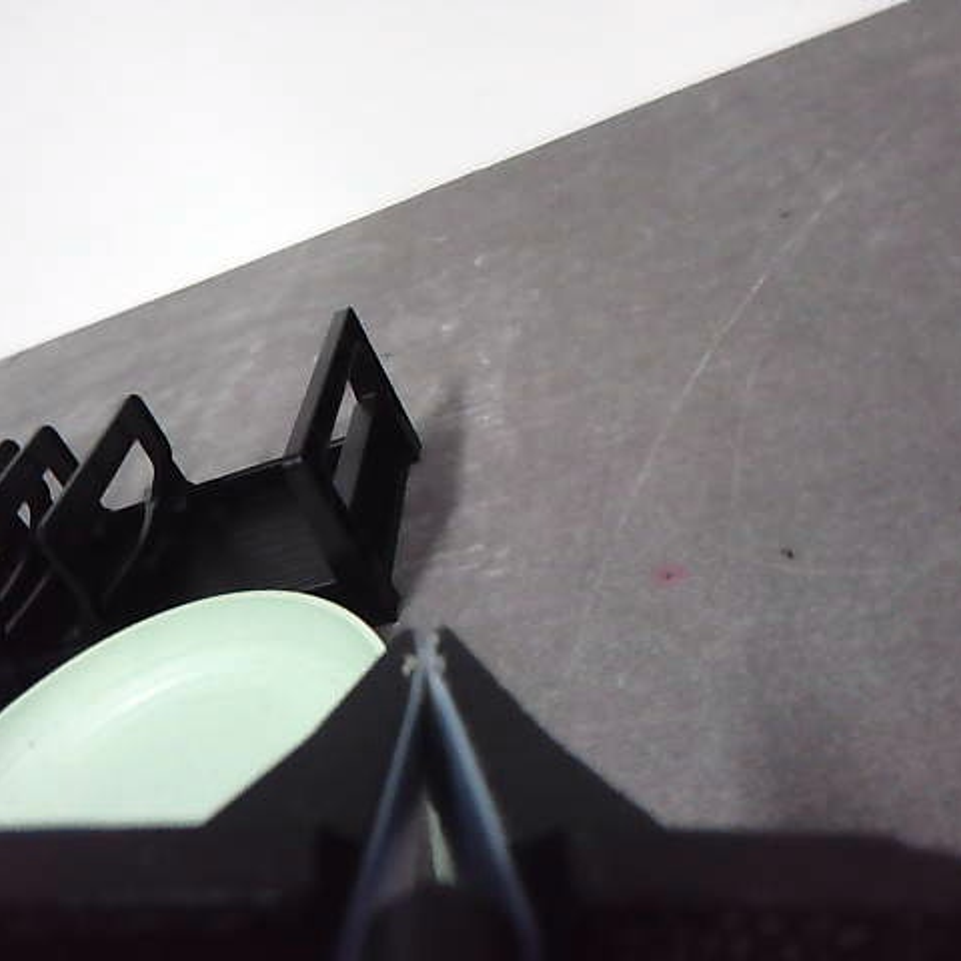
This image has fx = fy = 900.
Query: distance from camera to the green plate at (151, 741)? Round it. Reply in plain English.
Result: Maybe 12 inches.
Query: Is the green plate at (151, 741) positioned to the left or right of the gripper in this frame? Reply in plain English.
Result: For the green plate at (151, 741), it's left.
